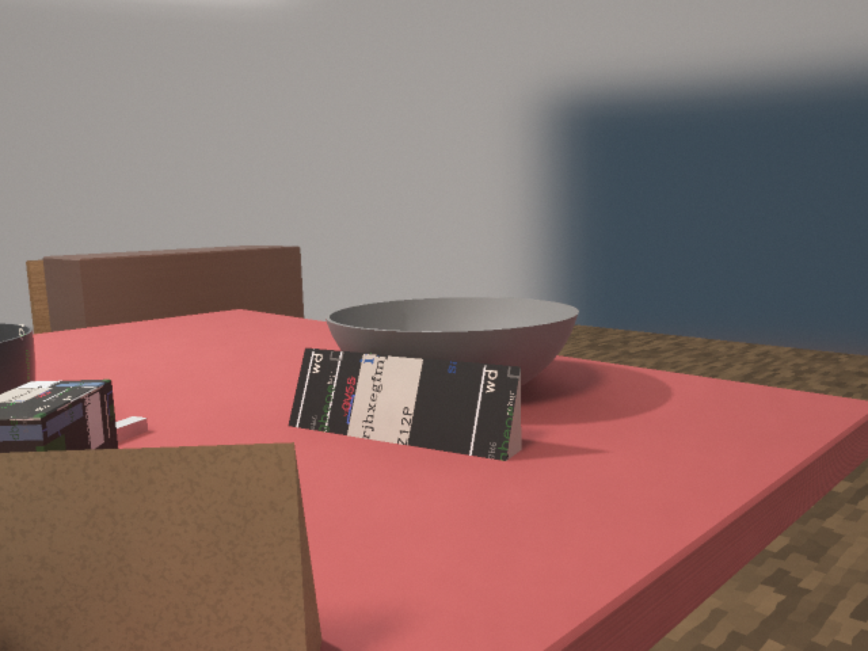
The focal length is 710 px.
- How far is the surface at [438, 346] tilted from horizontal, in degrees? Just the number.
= 70
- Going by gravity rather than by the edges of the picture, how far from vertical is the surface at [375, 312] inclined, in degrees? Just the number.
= 19
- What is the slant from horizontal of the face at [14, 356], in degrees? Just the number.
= 89
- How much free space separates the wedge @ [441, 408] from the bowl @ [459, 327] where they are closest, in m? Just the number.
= 0.017
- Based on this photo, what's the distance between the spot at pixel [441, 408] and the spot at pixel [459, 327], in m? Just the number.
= 0.210
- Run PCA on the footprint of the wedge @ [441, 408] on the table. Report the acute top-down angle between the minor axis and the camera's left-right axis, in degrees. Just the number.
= 60
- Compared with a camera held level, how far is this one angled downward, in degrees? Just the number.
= 9
